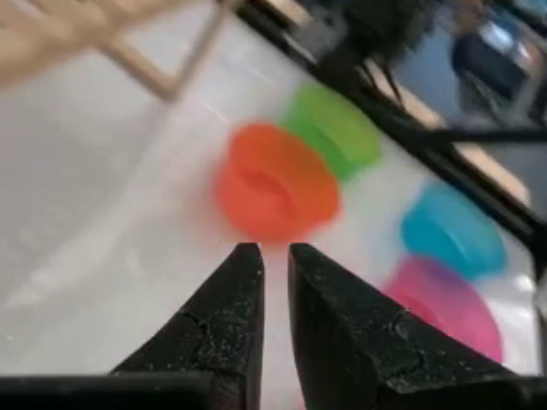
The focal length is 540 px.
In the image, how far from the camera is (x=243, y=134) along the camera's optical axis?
0.494 meters

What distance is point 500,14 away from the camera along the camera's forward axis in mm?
2109

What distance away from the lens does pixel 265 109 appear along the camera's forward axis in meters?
0.633

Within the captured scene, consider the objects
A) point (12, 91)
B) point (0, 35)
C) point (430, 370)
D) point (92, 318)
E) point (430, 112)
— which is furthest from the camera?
point (430, 112)

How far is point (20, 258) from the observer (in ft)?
1.152

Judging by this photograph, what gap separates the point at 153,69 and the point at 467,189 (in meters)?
0.469

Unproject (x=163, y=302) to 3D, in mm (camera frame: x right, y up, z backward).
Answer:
(-81, -70, -394)

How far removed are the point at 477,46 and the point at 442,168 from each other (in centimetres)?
210.8

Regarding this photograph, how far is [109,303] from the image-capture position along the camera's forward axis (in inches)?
14.50

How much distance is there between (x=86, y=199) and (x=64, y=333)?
0.113 metres

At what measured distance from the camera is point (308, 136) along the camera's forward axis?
606 millimetres

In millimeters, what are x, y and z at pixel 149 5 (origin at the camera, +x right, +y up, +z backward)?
(-70, 113, -295)

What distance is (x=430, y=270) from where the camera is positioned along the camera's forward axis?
0.553 meters

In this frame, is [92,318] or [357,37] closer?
[92,318]

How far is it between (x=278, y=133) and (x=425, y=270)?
198 millimetres

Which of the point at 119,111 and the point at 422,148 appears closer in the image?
the point at 119,111

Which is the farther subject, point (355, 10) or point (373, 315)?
point (355, 10)

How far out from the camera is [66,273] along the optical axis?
36.4cm

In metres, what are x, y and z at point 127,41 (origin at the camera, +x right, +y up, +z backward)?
(-0.158, 0.177, -0.565)

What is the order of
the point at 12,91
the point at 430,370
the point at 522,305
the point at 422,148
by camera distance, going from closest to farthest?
the point at 430,370 → the point at 12,91 → the point at 522,305 → the point at 422,148

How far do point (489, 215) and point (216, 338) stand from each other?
774 millimetres

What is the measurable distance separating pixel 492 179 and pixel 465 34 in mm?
2126

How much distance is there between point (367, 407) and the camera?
0.215 ft
